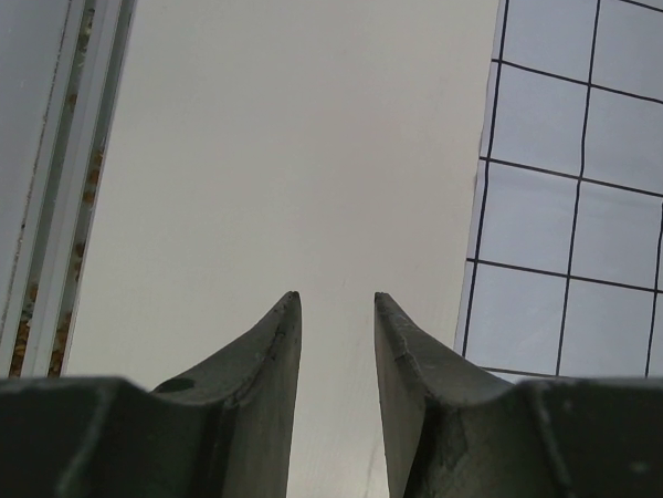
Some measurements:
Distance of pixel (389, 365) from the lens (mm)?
96 millimeters.
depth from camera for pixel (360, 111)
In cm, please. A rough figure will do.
33 centimeters.
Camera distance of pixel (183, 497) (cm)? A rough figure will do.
5 centimeters.
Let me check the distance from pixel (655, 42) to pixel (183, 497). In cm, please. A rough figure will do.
48 centimeters.
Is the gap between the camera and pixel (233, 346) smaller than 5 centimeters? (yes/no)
No.
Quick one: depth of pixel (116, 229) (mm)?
303 millimeters.
